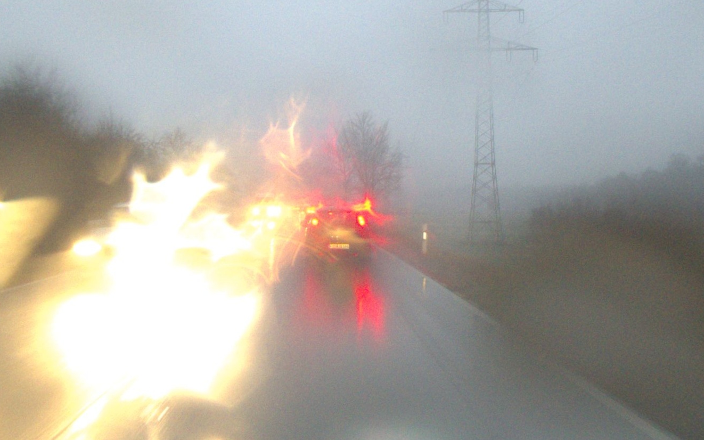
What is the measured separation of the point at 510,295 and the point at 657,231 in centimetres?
336

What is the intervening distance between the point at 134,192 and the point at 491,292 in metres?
7.04

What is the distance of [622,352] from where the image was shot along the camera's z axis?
9.36m

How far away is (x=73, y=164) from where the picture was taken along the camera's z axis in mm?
36248

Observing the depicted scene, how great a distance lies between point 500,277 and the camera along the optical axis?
1722 centimetres

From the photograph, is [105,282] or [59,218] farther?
[59,218]

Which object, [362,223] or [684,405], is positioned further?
[362,223]

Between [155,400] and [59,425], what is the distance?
1.06m

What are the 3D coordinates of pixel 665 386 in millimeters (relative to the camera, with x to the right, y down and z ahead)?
(2746, 1393, 7576)

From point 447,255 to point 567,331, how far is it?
14271mm

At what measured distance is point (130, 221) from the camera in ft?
54.4

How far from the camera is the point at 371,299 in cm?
2044

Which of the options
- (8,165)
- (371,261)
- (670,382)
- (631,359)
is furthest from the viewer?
(8,165)

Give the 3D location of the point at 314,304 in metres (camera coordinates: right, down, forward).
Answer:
(-0.88, 1.94, 20.56)

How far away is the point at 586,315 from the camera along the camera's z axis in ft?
40.6

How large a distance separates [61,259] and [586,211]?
13375 mm

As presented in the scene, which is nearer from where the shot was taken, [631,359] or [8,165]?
[631,359]

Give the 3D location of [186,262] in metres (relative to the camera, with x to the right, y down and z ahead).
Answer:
(-3.24, 0.79, 16.85)

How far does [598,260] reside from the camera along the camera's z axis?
60.2ft

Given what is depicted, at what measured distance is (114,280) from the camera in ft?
53.8

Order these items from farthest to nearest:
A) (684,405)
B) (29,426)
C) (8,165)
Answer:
(8,165), (684,405), (29,426)

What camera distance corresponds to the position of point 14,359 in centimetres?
852

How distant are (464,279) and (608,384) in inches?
375
